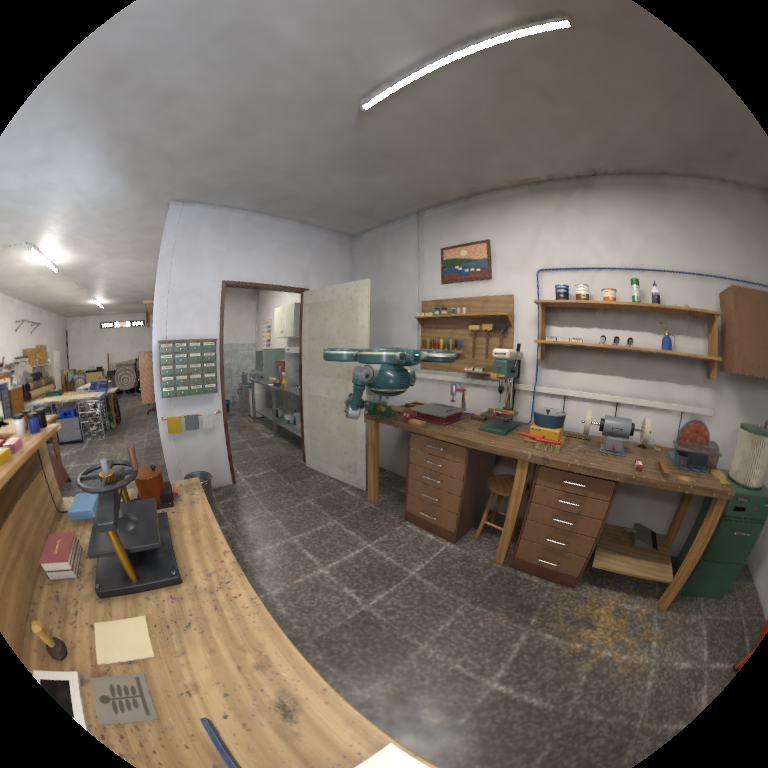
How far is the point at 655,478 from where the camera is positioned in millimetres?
816

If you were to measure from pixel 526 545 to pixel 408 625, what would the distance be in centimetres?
86.4

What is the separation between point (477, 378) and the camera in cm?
223.0

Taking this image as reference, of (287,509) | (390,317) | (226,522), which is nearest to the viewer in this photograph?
(226,522)

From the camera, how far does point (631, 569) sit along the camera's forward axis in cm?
88.2

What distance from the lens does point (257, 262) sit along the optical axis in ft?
7.934

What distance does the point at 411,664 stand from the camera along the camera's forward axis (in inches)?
31.50

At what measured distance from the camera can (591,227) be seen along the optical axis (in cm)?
137.7

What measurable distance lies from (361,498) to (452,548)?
1.026 m

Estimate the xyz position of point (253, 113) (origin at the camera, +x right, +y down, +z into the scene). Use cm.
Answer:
(-77.5, -160.5, 92.9)

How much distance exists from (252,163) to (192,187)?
666mm

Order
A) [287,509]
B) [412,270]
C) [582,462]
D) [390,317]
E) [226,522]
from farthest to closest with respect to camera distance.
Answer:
[390,317], [412,270], [287,509], [226,522], [582,462]

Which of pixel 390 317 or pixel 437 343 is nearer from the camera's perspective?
pixel 437 343

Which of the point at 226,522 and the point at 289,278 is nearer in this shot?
the point at 226,522

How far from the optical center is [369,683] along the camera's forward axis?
690 mm

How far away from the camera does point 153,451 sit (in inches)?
113.17

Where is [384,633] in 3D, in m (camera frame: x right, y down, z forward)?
(0.003, 1.276, 1.001)

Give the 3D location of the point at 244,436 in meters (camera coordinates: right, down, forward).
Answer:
(-2.229, 0.839, 3.964)

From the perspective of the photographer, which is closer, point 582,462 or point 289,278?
point 582,462

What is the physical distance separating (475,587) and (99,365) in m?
11.826

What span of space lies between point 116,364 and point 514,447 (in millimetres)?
10852

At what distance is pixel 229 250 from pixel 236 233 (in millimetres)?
201

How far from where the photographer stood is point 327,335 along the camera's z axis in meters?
2.655
